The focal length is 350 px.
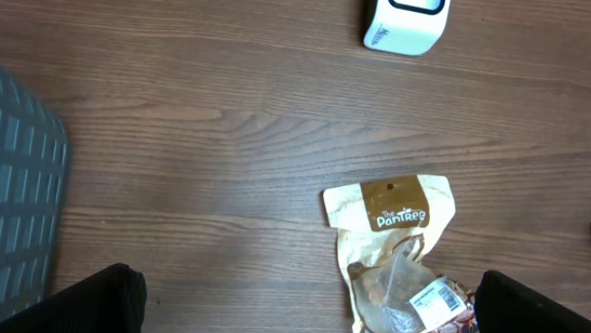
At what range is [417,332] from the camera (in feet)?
1.17

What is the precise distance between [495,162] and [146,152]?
1.463 feet

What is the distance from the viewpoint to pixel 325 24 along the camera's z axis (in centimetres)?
45.5

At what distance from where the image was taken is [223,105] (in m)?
0.42

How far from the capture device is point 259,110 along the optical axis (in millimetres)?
427

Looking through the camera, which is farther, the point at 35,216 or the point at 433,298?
the point at 433,298

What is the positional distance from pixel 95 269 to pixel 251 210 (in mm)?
176

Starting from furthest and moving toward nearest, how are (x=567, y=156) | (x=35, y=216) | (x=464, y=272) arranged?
1. (x=567, y=156)
2. (x=464, y=272)
3. (x=35, y=216)

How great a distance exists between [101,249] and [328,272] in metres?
0.25

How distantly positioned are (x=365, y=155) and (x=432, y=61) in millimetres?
167

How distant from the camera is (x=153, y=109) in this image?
1.343 feet

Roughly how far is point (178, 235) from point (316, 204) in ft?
0.53

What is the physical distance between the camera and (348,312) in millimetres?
413

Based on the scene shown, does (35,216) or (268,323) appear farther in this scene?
(268,323)

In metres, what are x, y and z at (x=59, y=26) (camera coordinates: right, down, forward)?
(-0.270, -0.161, 0.406)

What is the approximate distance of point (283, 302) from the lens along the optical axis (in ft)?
1.32

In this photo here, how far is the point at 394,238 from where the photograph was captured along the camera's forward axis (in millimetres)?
420

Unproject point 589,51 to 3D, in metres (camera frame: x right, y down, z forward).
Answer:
(0.450, -0.176, 0.516)

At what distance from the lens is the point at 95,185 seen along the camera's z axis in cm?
39.0

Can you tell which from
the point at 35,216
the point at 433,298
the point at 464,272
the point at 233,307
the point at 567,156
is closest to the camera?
the point at 35,216

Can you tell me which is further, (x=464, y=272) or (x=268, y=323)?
(x=464, y=272)

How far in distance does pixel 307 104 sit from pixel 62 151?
27.0 cm

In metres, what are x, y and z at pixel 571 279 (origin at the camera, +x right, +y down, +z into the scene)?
(0.374, 0.153, 0.461)
